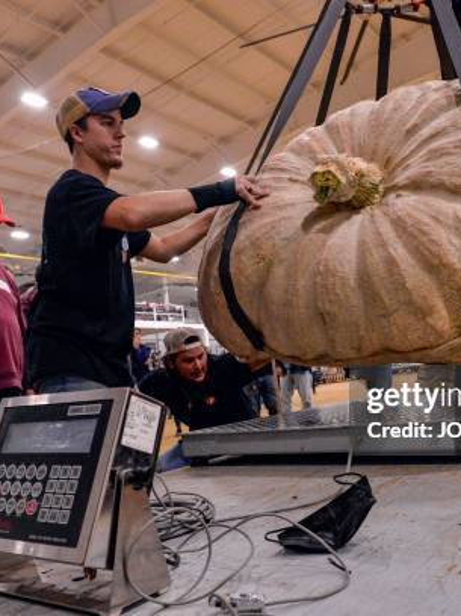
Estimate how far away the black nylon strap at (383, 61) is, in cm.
232.0
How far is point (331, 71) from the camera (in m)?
2.174
